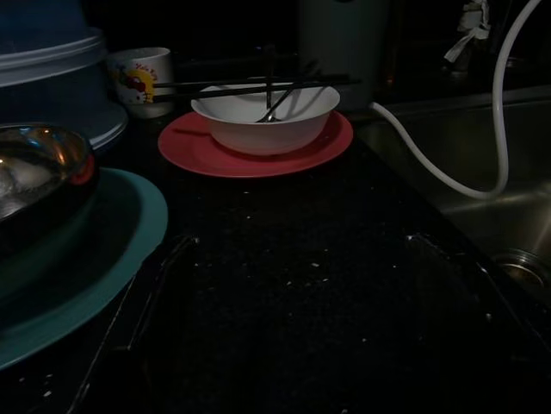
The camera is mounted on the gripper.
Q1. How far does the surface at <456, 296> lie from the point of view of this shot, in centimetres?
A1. 7.8 centimetres

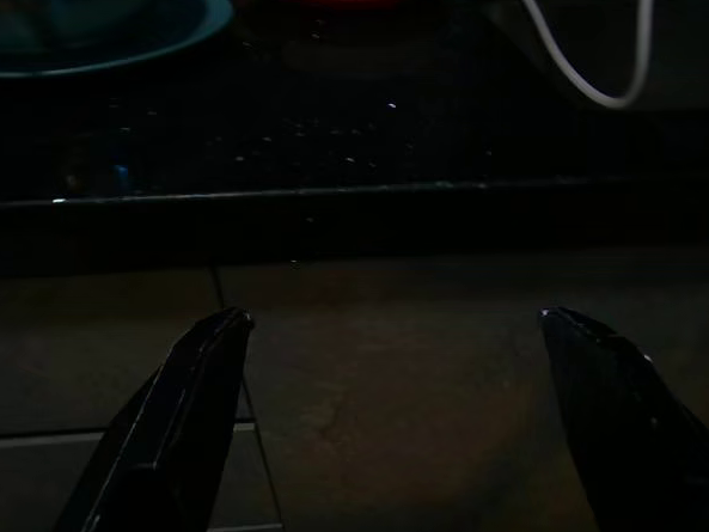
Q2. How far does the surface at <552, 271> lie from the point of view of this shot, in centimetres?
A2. 31.6 centimetres

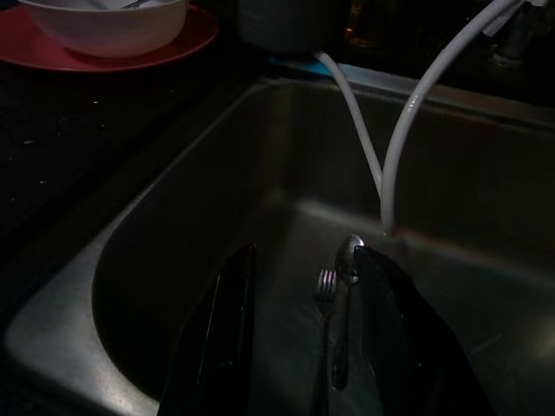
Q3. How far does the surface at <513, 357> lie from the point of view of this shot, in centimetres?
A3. 40.0 centimetres

